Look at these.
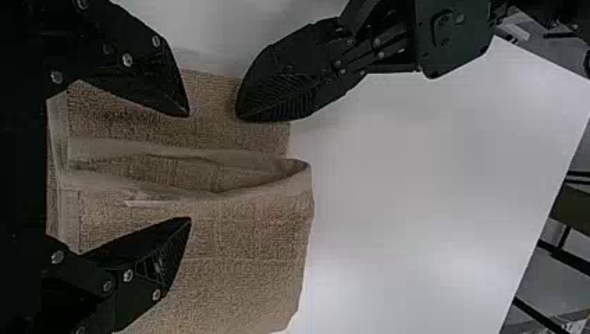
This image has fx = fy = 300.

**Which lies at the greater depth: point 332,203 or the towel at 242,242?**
point 332,203

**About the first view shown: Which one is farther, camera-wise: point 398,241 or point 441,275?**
point 441,275

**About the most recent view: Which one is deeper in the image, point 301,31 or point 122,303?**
point 301,31

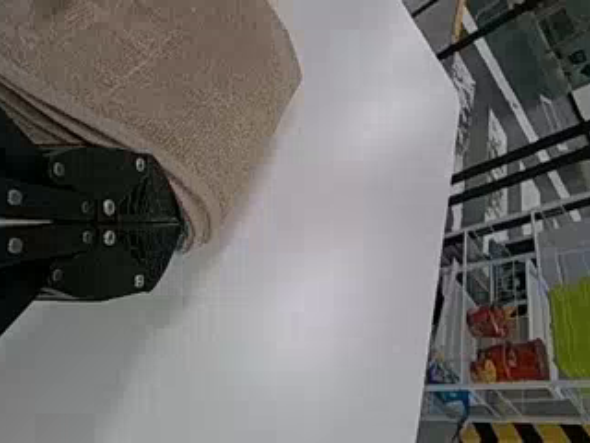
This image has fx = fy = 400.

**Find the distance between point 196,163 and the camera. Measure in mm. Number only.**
223

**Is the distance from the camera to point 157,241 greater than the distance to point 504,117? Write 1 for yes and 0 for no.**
0

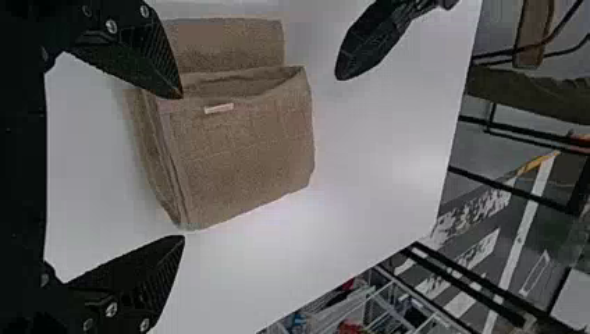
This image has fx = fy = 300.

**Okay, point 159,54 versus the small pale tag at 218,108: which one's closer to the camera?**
point 159,54

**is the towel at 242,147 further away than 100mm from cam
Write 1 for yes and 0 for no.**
1

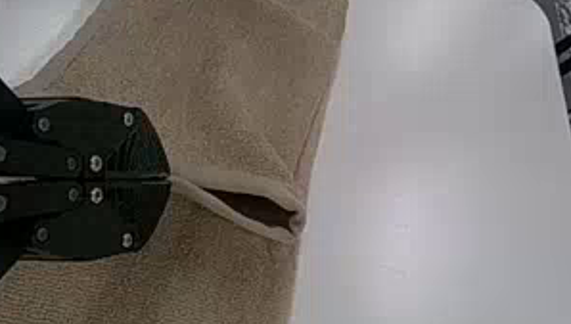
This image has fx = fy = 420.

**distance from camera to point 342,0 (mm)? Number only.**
412

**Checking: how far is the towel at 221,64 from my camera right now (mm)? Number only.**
302

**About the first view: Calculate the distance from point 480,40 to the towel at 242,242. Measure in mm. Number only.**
212

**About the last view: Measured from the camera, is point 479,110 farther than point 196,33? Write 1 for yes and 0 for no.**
1

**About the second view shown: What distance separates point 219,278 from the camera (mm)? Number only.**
259

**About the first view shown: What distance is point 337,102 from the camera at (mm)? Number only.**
277

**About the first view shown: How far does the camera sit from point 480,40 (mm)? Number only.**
190

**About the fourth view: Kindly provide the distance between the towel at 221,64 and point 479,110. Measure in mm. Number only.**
311

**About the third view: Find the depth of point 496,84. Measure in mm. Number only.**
1818

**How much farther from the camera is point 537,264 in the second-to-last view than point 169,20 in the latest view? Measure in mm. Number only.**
5924

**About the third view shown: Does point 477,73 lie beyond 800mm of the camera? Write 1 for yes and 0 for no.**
1

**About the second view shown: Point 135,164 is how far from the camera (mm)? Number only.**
168

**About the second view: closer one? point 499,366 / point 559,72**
point 499,366

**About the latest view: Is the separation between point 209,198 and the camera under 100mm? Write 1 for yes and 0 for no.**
0

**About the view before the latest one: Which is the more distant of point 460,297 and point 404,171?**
point 460,297

